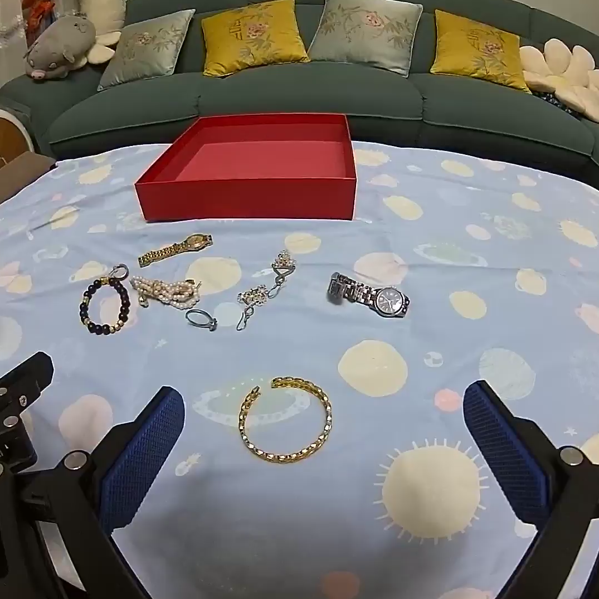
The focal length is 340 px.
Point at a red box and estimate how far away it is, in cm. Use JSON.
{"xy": [287, 164], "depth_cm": 45.5}
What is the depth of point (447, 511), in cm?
15.3
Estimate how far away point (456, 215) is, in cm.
36.8
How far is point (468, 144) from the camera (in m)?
0.94
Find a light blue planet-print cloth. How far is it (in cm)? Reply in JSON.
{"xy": [390, 538], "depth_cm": 14.5}
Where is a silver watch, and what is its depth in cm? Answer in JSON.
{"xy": [386, 299], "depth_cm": 27.3}
